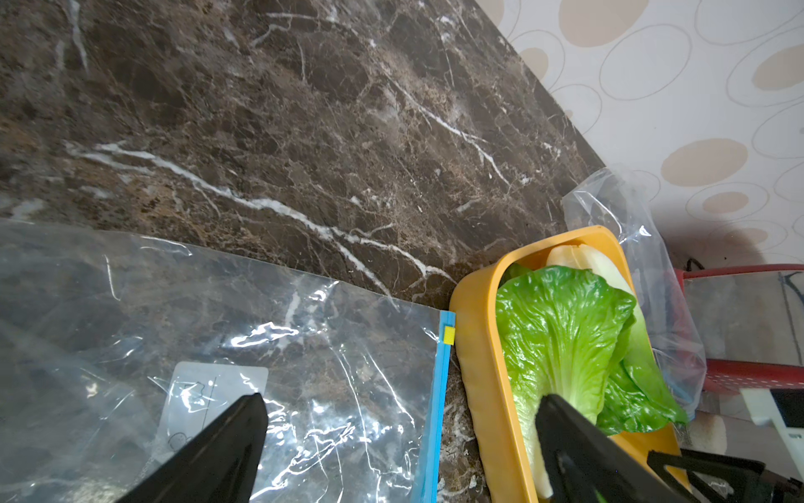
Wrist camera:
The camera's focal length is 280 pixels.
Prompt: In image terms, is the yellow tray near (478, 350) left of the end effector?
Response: no

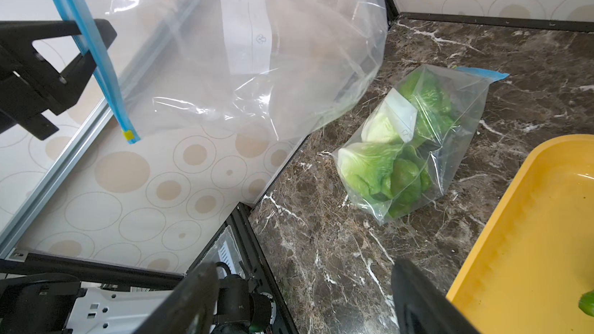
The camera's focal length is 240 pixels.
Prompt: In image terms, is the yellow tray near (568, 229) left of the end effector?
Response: no

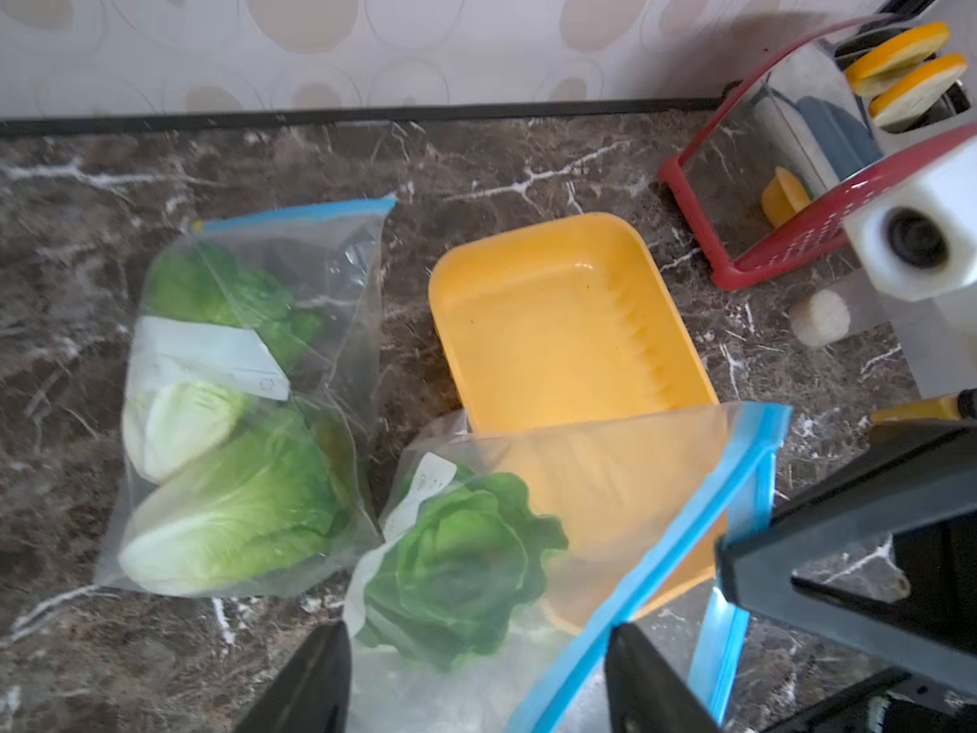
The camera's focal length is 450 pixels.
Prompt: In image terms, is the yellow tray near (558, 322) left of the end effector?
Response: no

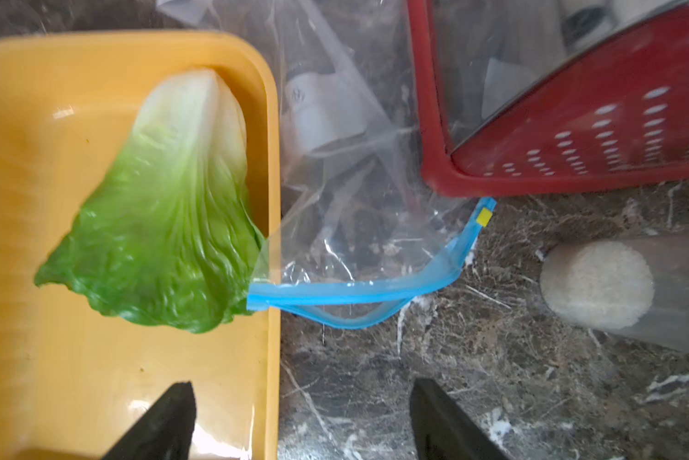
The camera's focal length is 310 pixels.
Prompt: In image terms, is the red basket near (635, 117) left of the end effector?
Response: no

